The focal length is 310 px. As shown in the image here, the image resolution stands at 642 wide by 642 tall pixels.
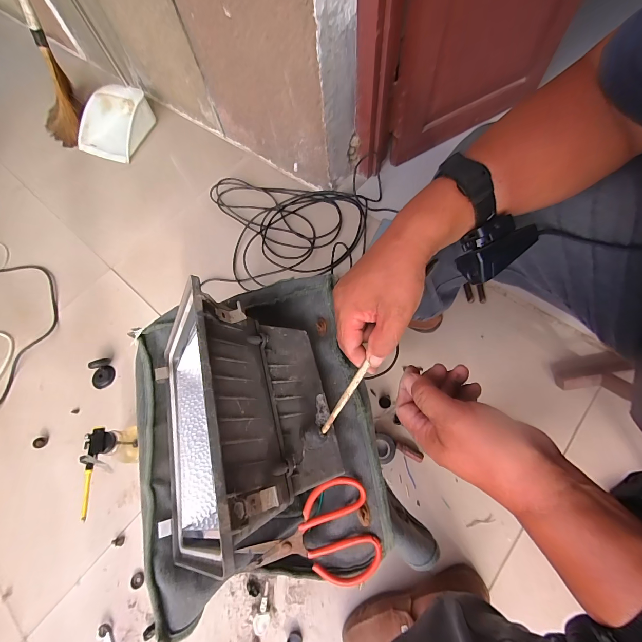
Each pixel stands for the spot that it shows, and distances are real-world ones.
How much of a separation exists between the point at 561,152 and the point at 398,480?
0.62 metres

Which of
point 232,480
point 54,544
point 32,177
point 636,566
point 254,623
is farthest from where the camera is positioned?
point 32,177

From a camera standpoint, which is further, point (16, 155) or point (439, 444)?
point (16, 155)

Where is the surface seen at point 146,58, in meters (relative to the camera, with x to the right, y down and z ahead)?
(-0.628, -0.947, 1.115)

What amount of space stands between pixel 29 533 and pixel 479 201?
3.262 ft

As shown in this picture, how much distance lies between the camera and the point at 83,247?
3.142 ft

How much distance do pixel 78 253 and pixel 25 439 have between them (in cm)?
53.7

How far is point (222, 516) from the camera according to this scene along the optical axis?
0.23 meters

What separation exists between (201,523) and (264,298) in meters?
0.29

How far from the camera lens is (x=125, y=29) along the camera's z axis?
1.05 m

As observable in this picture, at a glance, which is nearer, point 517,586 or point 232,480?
point 232,480

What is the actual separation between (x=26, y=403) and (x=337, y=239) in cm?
89.1

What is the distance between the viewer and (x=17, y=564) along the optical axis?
62.1 centimetres

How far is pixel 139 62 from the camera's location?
115.8cm

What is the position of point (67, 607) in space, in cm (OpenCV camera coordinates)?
(-48.1, 54.4, 58.7)

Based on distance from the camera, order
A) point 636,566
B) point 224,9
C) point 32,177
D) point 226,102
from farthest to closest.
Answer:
point 32,177 > point 226,102 > point 224,9 > point 636,566

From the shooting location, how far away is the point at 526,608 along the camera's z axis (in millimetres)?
534

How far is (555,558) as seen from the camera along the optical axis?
197mm

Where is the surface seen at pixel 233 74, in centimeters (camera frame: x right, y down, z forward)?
(-24.4, -69.1, 86.8)

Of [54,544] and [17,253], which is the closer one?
[54,544]

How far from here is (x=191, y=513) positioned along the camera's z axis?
1.154 ft

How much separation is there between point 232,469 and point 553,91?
414 millimetres

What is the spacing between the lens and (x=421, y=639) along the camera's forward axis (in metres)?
0.43
